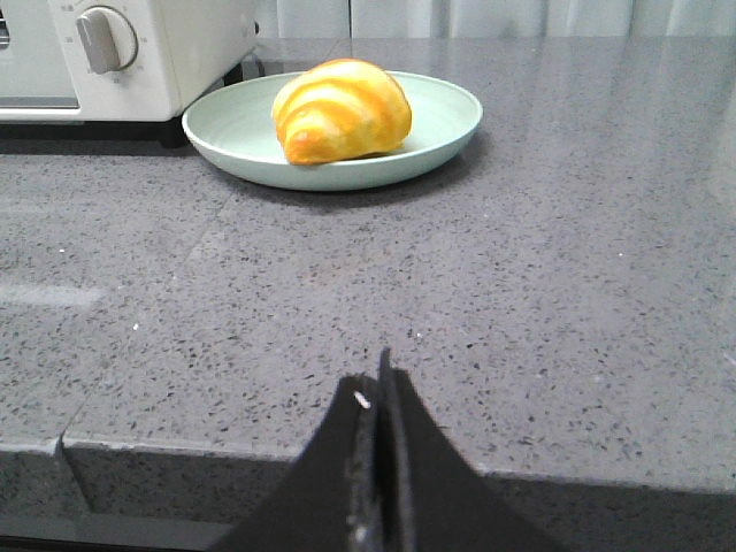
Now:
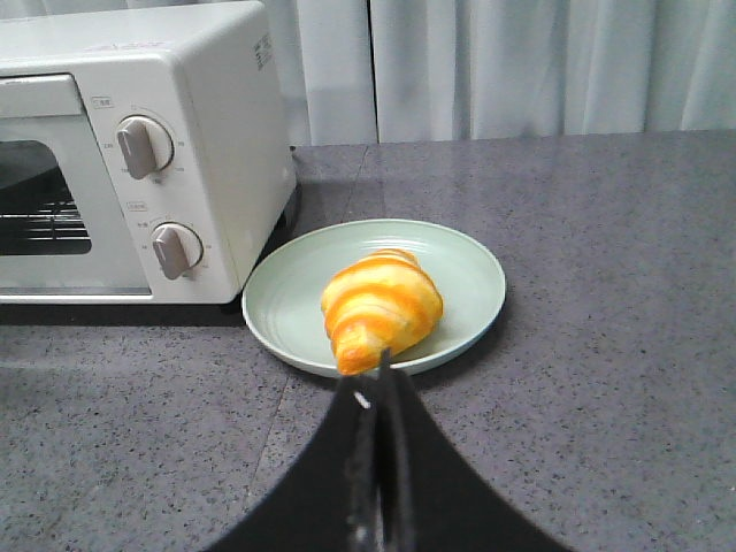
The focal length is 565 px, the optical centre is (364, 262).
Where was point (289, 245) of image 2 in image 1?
[243, 84]
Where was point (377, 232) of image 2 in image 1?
hidden
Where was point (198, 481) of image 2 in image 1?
[114, 267]
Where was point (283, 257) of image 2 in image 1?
[235, 95]
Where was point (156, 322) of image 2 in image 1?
[86, 152]
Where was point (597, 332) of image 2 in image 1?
[579, 165]
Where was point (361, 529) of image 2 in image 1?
on the gripper
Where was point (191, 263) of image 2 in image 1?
[123, 62]
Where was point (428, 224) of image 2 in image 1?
[399, 74]
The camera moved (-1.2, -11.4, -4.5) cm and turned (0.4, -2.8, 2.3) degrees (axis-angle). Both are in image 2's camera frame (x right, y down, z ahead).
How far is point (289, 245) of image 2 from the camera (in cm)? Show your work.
In image 1: (243, 84)
Lens distortion: small
Without the rotation = (243, 84) rotated by (-0.4, 2.8, -2.3) degrees = (265, 94)
Shift in y = 94 − 245 = -151 px
Pixels from centre = 94 − 262 = -168 px
Depth = (focal length × move down − pixels from centre × move ahead) ÷ shift = (565 × (-11.4) − (-168) × (-4.5)) ÷ (-151) = (-6441 − 756) ÷ (-151) = -7197 ÷ (-151) = 47.7 cm
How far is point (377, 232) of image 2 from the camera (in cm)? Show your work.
In image 1: hidden, so can't triangulate
Depth by eye ≈ 50.6 cm
